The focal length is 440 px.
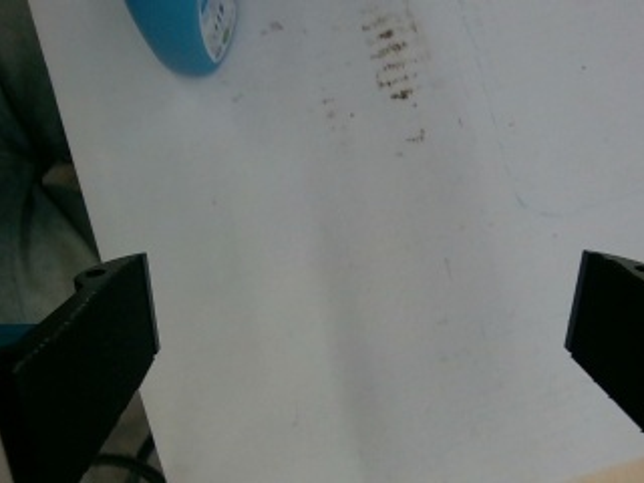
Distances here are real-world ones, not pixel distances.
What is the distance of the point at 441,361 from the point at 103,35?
33.4cm

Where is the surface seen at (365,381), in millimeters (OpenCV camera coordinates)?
(31, 100, 314)

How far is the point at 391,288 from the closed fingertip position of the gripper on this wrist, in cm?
21.1

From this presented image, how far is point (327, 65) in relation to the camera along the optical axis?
315 mm

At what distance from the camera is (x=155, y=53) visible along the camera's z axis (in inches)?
10.46

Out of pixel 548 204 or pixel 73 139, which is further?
pixel 548 204

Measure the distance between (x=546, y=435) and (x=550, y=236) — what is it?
0.483ft

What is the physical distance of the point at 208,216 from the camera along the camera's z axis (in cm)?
30.8

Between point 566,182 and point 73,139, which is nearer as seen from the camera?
point 73,139

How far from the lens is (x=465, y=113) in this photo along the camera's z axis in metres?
0.322

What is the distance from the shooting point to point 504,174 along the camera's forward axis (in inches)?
12.77

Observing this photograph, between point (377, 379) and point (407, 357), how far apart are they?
27mm

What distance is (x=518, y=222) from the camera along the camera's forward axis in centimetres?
32.5

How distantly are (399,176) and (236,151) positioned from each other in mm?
118

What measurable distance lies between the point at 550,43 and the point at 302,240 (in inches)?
9.31

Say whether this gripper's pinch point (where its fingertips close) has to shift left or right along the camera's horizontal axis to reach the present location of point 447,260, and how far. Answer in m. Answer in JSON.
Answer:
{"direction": "right", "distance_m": 0.085}

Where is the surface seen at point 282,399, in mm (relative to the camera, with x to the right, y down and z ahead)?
(-28, 112, 310)

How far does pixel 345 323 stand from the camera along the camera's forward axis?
1.031 feet

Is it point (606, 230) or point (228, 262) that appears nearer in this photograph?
point (228, 262)

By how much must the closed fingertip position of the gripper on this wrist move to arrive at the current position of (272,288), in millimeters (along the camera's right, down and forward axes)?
(-42, 27, 198)

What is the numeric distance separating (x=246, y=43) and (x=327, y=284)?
0.182m

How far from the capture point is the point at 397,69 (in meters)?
0.318

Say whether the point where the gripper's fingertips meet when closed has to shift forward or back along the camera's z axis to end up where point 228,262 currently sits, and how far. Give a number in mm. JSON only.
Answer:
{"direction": "forward", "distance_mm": 196}

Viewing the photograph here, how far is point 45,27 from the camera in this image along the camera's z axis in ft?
0.980

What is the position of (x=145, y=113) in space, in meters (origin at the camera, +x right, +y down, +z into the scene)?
(-0.124, -0.090, 0.306)
